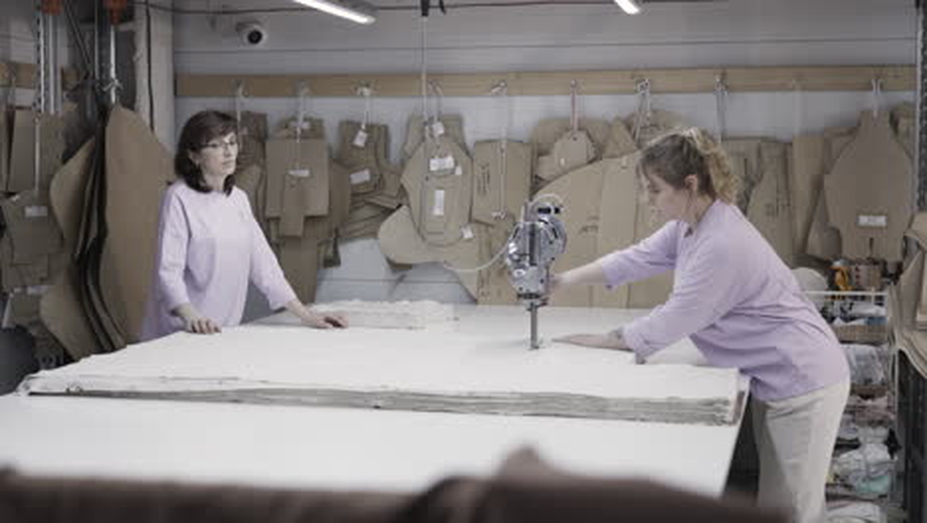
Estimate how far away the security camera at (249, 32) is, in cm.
668.8
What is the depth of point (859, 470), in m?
4.523
